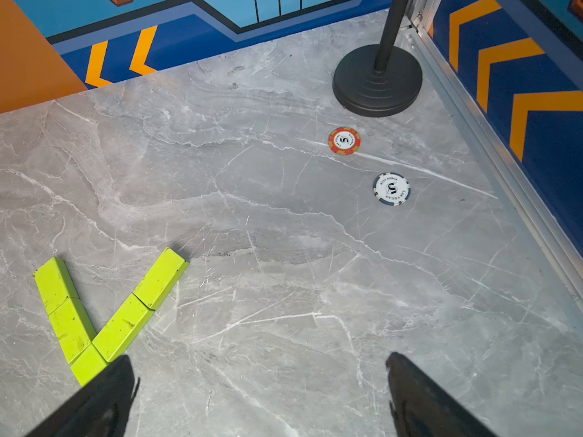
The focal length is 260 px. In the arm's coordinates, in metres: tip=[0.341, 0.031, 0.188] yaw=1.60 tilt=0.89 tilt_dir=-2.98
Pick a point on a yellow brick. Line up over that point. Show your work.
Yellow brick: pixel (56, 287)
Going straight down, the gripper lands at: (289, 354)
Gap right in the image ~ -0.272 m
Gap up in the image ~ 0.063 m
Image right, in the arm's axes = (cos(yaw), sin(yaw)) = (cos(1.60), sin(1.60)) = (-0.029, 1.000)
Image up, in the arm's axes = (-sin(yaw), cos(yaw)) = (-1.000, -0.029)
Move = gap right * image right + gap up * image up = -0.272 * (-0.029, 1.000) + 0.063 * (-1.000, -0.029) = (-0.055, -0.274) m
Target = tip + move = (0.341, 0.031) + (-0.055, -0.274) = (0.286, -0.243) m
Distance to move = sqrt((-0.055)**2 + (-0.274)**2) = 0.279 m
Lined up already (within 0.02 m)? 0.279 >= 0.02, so no
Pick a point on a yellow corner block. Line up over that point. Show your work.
Yellow corner block: pixel (89, 364)
Going straight down, the gripper lands at: (289, 354)
Gap right in the image ~ -0.206 m
Gap up in the image ~ -0.011 m
Image right, in the arm's axes = (cos(yaw), sin(yaw)) = (cos(1.60), sin(1.60)) = (-0.029, 1.000)
Image up, in the arm's axes = (-sin(yaw), cos(yaw)) = (-1.000, -0.029)
Move = gap right * image right + gap up * image up = -0.206 * (-0.029, 1.000) + (-0.011) * (-1.000, -0.029) = (0.017, -0.206) m
Target = tip + move = (0.341, 0.031) + (0.017, -0.206) = (0.358, -0.175) m
Distance to move = sqrt(0.017**2 + (-0.206)**2) = 0.207 m
Lined up already (within 0.02 m)? 0.207 >= 0.02, so no
